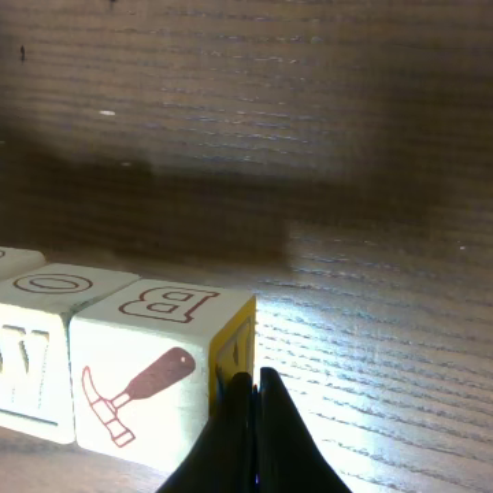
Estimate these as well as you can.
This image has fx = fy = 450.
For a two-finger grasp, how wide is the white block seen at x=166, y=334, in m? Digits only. 0.031
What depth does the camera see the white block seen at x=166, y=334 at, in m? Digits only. 0.083
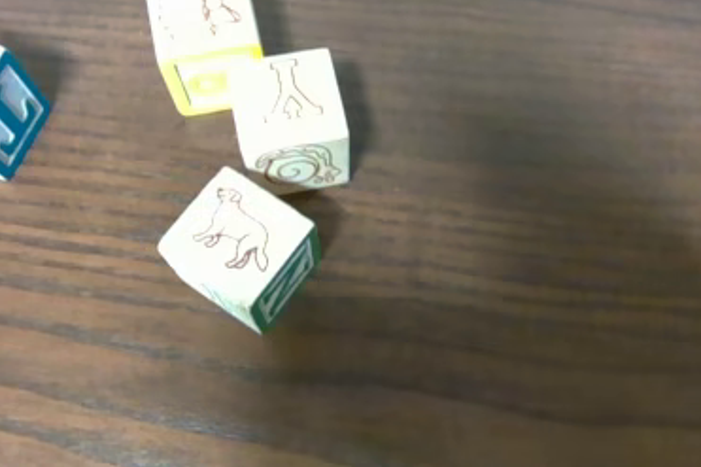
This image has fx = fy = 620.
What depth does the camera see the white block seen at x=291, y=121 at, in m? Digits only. 0.168
